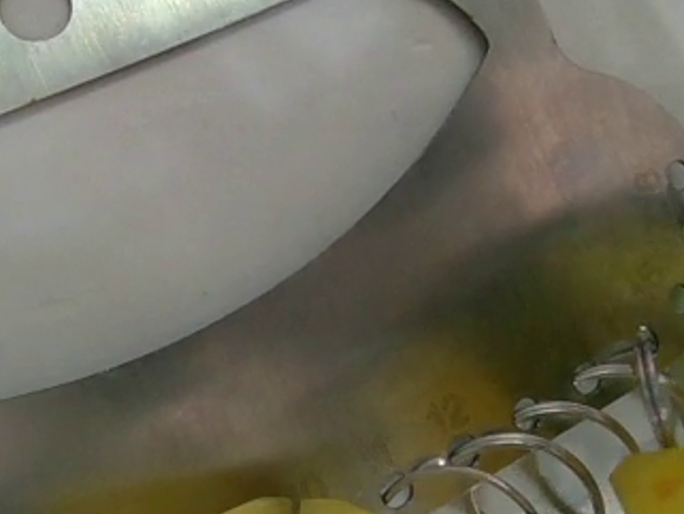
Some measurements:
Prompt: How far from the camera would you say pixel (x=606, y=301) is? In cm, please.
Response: ~11.8 centimetres

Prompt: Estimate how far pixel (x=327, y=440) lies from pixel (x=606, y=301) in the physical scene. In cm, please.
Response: ~4.4 centimetres

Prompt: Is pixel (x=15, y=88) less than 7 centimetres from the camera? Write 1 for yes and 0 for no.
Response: 0

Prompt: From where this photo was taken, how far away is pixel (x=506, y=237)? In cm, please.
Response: ~11.3 centimetres

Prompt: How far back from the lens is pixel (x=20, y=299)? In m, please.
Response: ~0.093 metres

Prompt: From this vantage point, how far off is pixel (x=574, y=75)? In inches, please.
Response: ~4.6 inches

